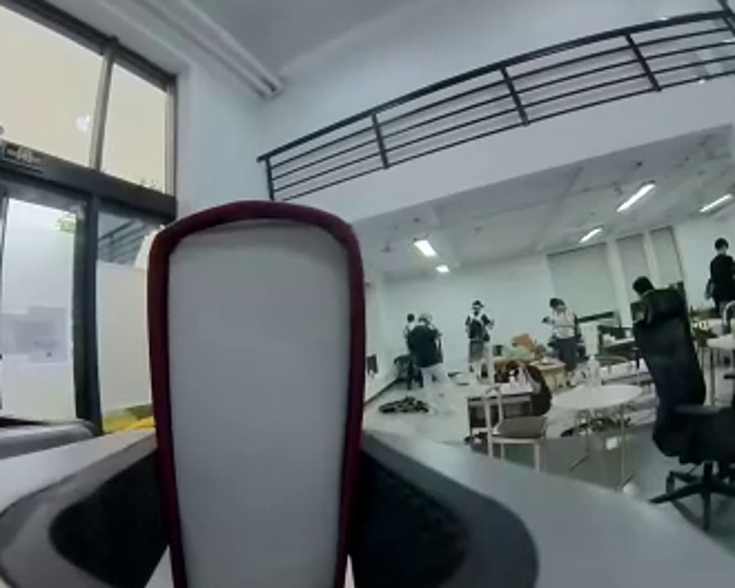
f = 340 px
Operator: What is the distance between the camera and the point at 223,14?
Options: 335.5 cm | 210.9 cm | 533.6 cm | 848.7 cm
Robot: 335.5 cm
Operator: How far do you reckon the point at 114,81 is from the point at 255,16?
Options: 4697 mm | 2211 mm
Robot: 2211 mm
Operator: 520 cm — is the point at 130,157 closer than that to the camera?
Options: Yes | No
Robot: Yes
